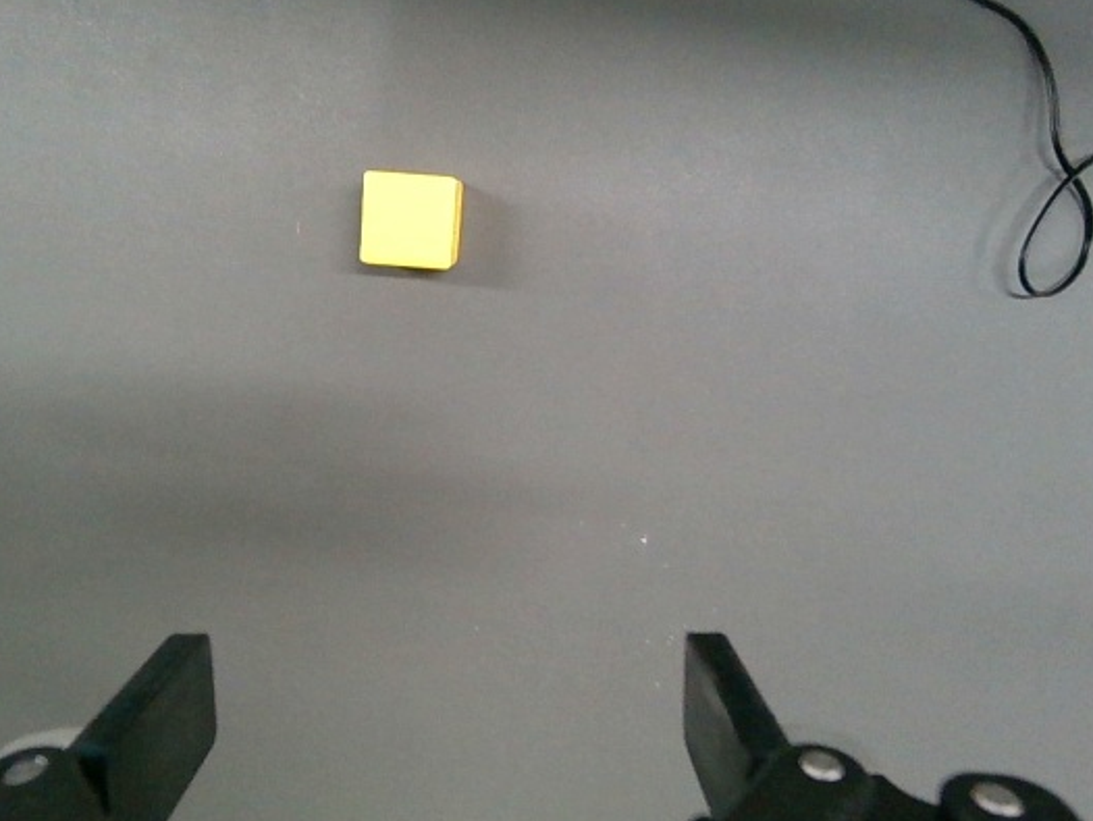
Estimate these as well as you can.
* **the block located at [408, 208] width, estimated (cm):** 5.3
